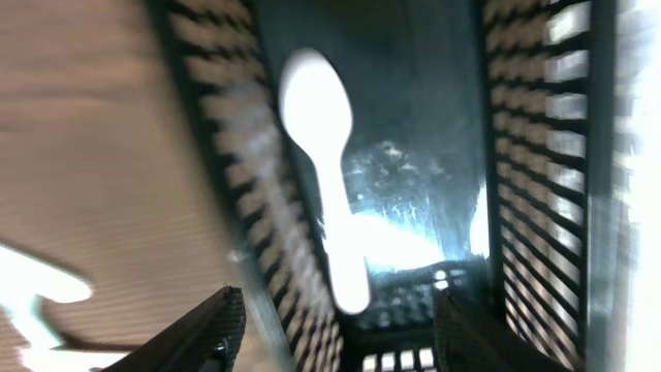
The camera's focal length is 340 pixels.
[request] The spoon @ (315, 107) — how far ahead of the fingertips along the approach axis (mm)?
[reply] 104 mm.
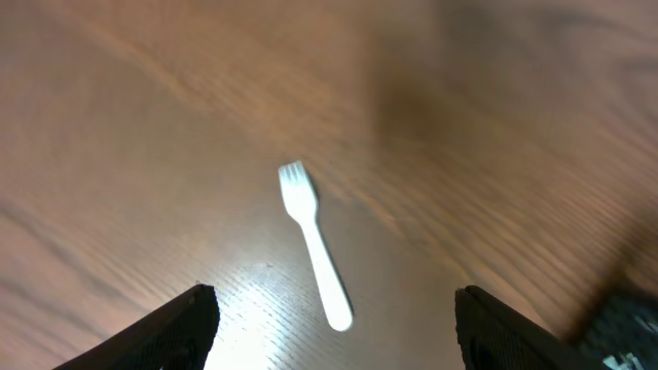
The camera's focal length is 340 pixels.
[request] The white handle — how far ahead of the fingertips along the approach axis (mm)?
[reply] 167 mm.
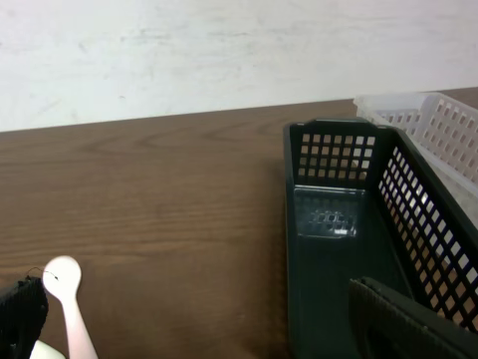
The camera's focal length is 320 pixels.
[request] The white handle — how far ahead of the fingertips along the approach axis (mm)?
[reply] 100 mm.
